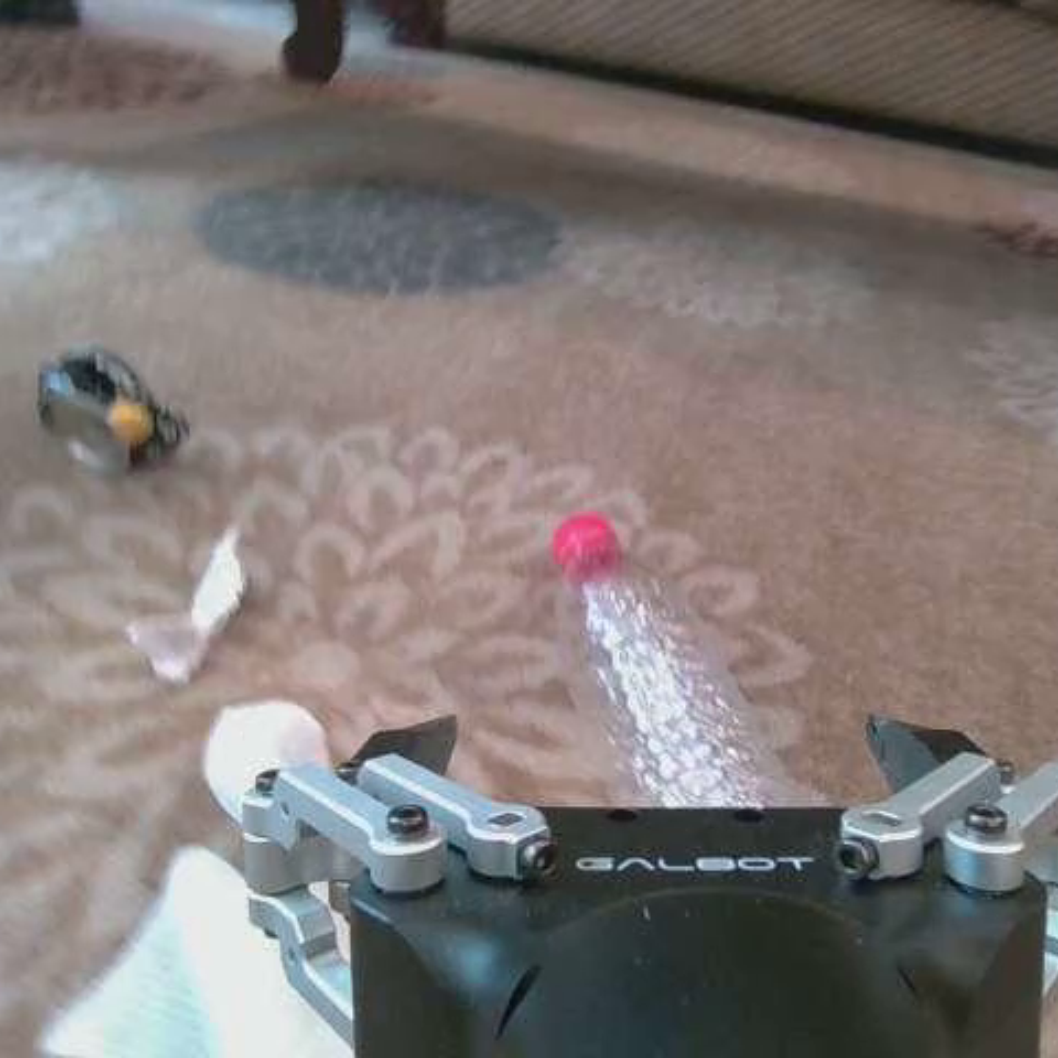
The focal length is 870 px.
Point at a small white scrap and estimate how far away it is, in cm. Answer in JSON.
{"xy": [219, 587], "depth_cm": 39.9}
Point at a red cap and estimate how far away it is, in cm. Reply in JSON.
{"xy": [585, 545], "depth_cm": 41.4}
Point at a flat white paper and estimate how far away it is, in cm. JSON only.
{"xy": [217, 904], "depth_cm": 26.0}
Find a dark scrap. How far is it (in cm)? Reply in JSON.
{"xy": [106, 411], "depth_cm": 44.8}
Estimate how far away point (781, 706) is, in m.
0.40
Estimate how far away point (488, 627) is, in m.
0.42
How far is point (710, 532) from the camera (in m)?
0.51
